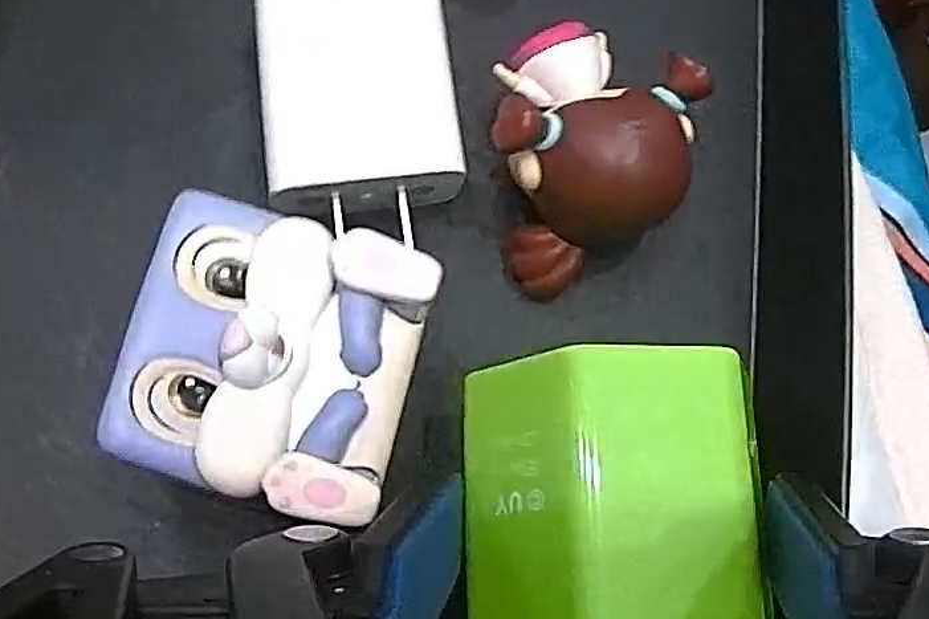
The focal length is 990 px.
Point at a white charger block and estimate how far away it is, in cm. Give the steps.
Pixel: (359, 110)
Edge pixels: (259, 89), (451, 74)
Apparent span = √((451 − 259)² + (89 − 74)²) = 193 px
Actual span ≈ 3.6 cm
Depth = focal length × actual span / apparent span = 990 × 3.6 / 193 = 18.5 cm
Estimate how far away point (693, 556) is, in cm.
12.5
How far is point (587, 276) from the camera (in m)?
0.20
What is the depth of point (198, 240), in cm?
14.2
